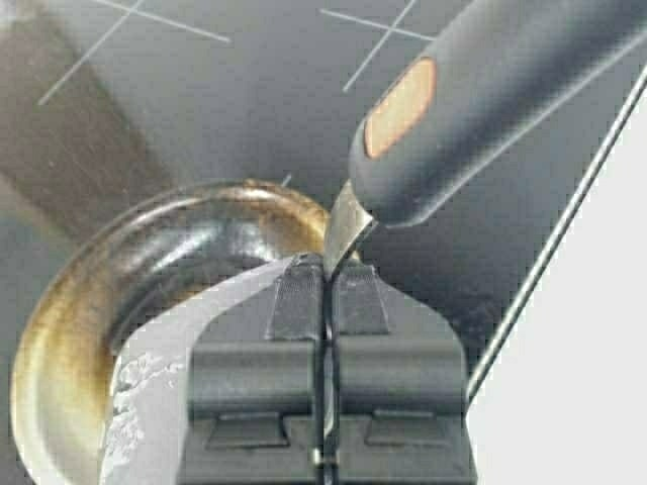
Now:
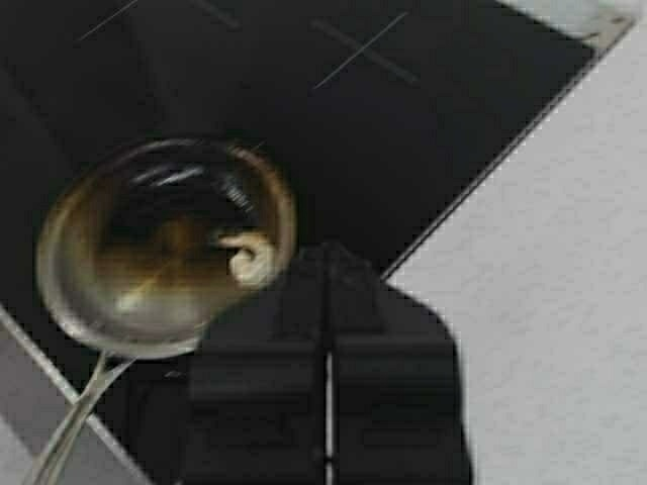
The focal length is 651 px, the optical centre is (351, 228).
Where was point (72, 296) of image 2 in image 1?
[67, 459]
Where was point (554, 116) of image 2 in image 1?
out of view
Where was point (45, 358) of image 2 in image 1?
out of view
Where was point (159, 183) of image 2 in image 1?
[161, 263]
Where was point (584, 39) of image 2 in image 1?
out of view
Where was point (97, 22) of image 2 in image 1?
[57, 83]
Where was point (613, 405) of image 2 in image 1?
out of view
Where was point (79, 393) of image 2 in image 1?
out of view
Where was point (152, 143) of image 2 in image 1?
[144, 213]
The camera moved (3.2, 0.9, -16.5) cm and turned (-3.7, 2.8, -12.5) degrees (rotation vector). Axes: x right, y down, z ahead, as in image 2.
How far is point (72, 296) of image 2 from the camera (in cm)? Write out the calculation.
Same point in image 1: (67, 459)
Lens distortion: small
Without the rotation = (67, 459) rotated by (3.7, -2.8, 12.5) degrees = (-6, 348)
Shift in x = -6 − 72 = -78 px
Pixels from centre = -6 − 351 = -357 px
Depth = (focal length × move right − pixels from centre × move ahead) / shift = (651 × 3.2 − (-357) × (-16.5)) / (-78) = (2083.2 − 5890.5) / (-78) = -3807.3 / (-78) = 48.8 cm
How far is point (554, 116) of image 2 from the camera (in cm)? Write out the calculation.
Same point in image 1: out of view, so can't triangulate
Depth ≈ 59.9 cm
